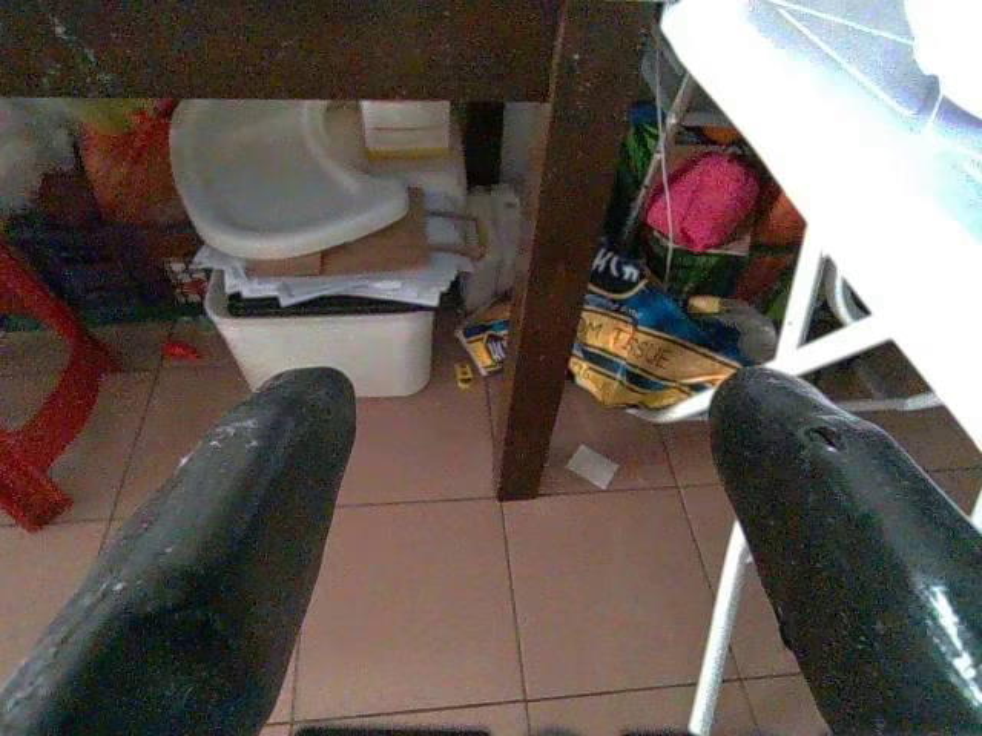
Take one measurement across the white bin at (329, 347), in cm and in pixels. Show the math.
Physical size ≈ 32.4 cm
Endpoints: (217, 327), (430, 365)
Apparent size = √((430 - 217)² + (365 - 327)²) = 216 px
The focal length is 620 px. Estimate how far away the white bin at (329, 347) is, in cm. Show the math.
Depth = focal length · physical size / apparent size = 620 · 32.4 / 216 = 93.0 cm
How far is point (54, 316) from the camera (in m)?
0.897
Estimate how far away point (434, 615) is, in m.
0.826
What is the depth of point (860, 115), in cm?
24.6
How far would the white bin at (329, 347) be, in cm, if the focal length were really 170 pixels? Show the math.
Depth = focal length · physical size / apparent size = 170 · 32.4 / 216 = 25.5 cm
